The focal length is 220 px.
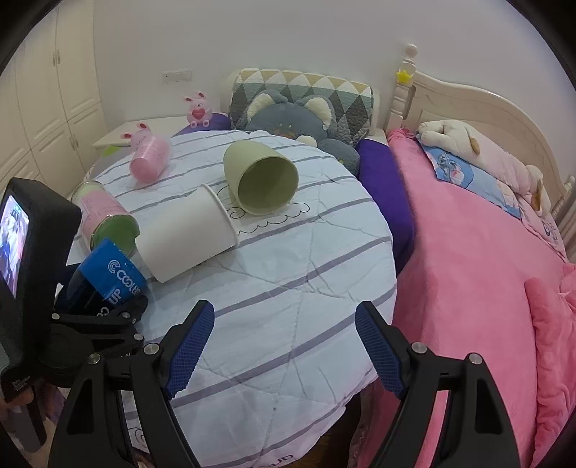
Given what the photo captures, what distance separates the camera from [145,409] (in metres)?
0.043

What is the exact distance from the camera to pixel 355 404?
0.501 metres

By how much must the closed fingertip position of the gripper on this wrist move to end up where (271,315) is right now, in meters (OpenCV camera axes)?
(-0.011, 0.023, 0.056)

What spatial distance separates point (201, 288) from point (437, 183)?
0.818m

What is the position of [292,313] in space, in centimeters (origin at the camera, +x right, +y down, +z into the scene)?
(0.8, 5.8, 18.8)

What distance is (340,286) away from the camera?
0.209 meters

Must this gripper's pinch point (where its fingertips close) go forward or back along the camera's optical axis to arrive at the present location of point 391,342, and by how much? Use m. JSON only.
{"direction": "back", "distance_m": 0.053}

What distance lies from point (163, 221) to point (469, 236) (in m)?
0.733

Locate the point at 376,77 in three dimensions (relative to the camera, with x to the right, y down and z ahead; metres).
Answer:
(0.446, -0.816, 0.768)

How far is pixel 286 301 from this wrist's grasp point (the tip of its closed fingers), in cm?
6.7

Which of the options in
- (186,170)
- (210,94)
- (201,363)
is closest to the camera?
(201,363)

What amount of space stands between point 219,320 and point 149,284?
0.283 ft

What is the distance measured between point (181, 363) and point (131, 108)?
6.241ft

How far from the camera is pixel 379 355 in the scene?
0.080 metres

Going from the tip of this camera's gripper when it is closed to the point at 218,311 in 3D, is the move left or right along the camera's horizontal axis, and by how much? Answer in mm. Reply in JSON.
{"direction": "left", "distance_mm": 58}

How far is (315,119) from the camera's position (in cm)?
76.9

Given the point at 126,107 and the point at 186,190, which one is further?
the point at 126,107

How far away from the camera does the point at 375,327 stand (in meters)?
0.088

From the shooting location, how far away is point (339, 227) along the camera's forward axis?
0.260 m

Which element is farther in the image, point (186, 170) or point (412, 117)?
point (412, 117)

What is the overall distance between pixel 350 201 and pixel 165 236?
0.773 feet

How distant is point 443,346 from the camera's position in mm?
311

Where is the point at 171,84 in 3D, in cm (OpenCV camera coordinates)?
(-71.6, -103.2, 99.6)

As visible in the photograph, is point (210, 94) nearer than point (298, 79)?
No

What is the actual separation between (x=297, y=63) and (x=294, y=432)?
1253 millimetres

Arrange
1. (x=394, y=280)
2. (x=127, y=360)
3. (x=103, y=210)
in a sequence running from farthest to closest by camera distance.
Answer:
(x=394, y=280) → (x=103, y=210) → (x=127, y=360)

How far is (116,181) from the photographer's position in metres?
0.305
